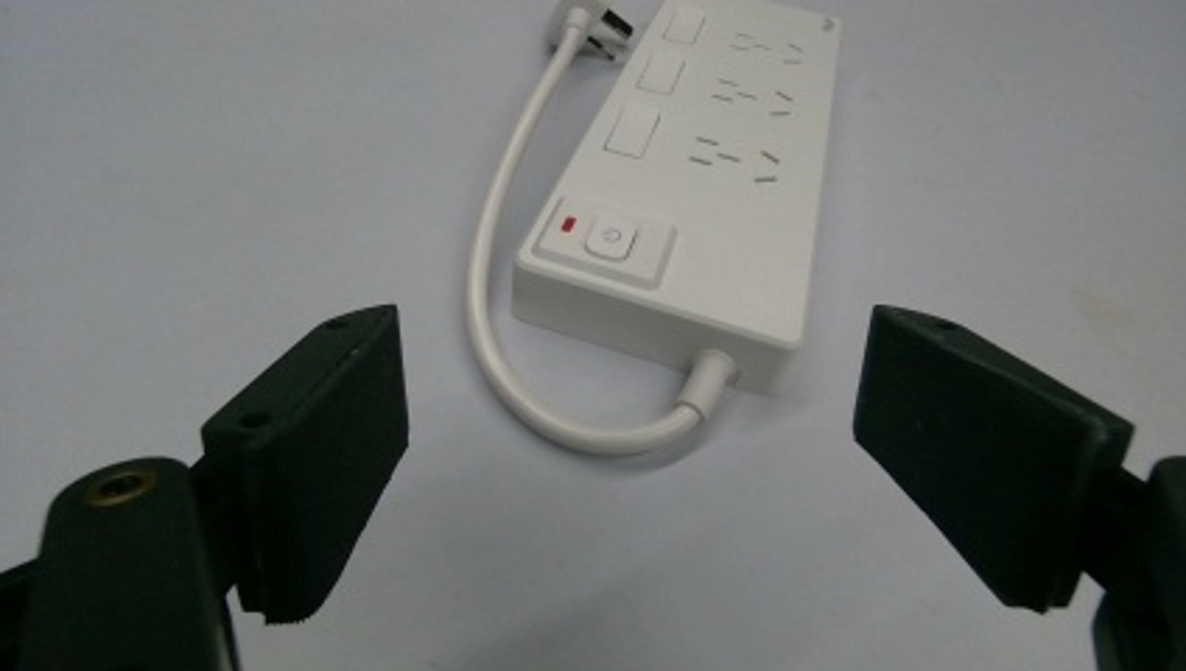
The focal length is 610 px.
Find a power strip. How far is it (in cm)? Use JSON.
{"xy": [669, 247], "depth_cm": 18.3}
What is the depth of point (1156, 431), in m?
0.190
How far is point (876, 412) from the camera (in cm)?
9.9
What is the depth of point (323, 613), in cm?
13.7
